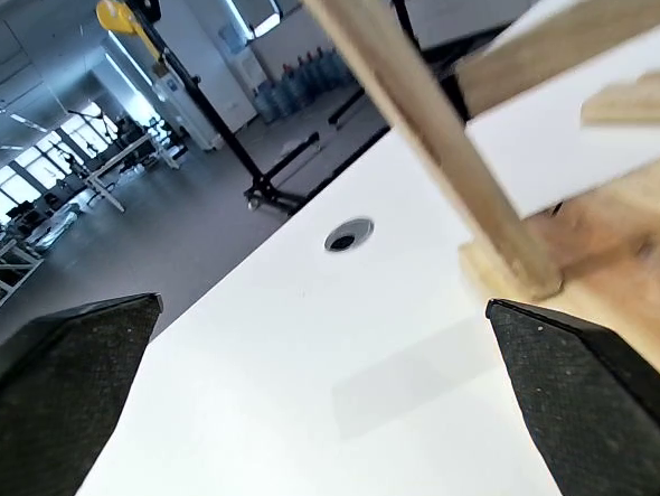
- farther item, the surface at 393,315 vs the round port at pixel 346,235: the round port at pixel 346,235
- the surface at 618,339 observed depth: 61 mm
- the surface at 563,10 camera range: 152 mm
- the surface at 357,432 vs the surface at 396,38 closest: the surface at 396,38
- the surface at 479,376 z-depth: 191 mm
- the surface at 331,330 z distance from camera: 279 mm
